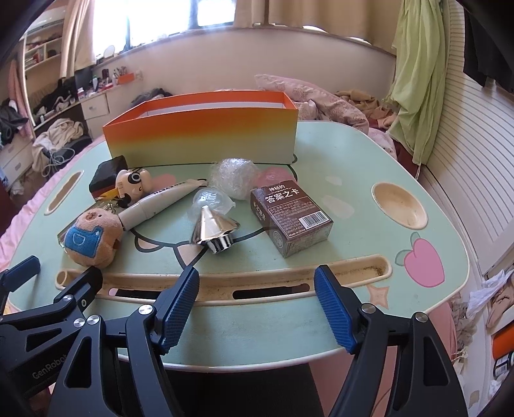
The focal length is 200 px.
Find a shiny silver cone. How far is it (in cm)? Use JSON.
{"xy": [213, 229], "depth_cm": 12.7}
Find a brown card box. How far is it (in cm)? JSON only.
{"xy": [295, 222], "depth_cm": 13.3}
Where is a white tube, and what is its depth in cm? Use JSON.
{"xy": [154, 203], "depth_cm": 15.4}
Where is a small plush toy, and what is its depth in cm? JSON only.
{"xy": [92, 242], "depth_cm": 10.4}
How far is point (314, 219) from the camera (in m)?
0.14
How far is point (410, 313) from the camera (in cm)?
9.8
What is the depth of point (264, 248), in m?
0.14
